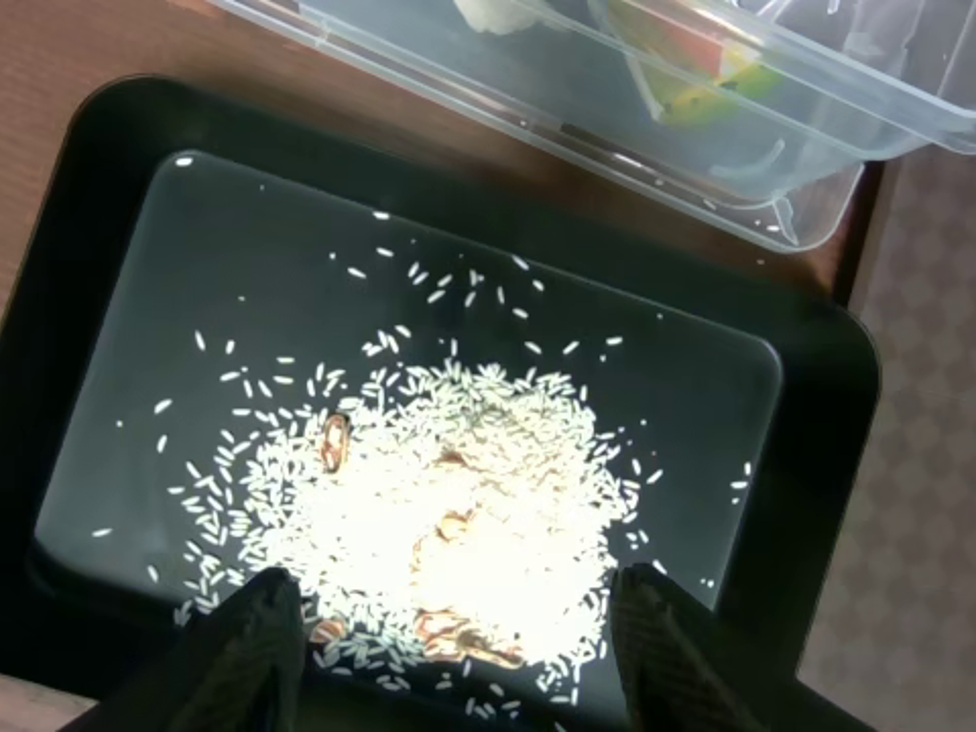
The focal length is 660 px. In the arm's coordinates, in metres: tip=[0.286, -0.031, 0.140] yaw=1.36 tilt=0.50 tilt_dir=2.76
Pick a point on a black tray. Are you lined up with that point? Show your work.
Black tray: pixel (208, 194)
Going straight down, the gripper lands at: (409, 475)
Gap right in the image ≈ -0.074 m
Gap up in the image ≈ 0.101 m
Image right, in the arm's axes = (cos(yaw), sin(yaw)) = (cos(1.36), sin(1.36)) = (0.209, 0.978)
Image up, in the arm's axes = (-sin(yaw), cos(yaw)) = (-0.978, 0.209)
Move = gap right × image right + gap up × image up = -0.074 × (0.209, 0.978) + 0.101 × (-0.978, 0.209) = (-0.114, -0.051) m
Target = tip + move = (0.286, -0.031) + (-0.114, -0.051) = (0.172, -0.082) m
Distance to move = √((-0.114)² + (-0.051)²) = 0.125 m
Lined up (within 0.02 m)? 0.125 ≥ 0.02, so no
